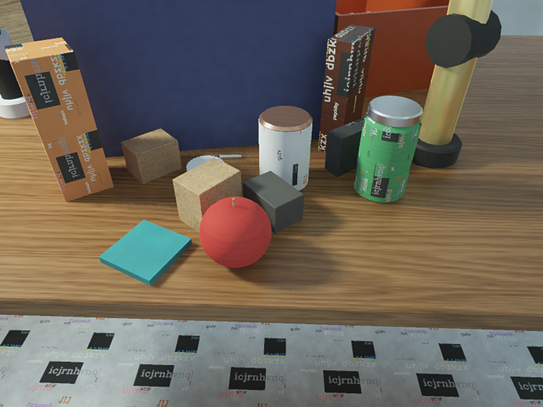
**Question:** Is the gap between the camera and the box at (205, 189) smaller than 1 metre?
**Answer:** yes

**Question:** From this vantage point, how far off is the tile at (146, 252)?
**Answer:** 0.48 metres, roughly.

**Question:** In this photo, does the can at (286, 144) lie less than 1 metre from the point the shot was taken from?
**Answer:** yes

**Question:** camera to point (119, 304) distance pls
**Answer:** Its depth is about 0.44 metres.

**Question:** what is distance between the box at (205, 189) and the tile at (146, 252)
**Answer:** Around 0.10 metres, point to point.

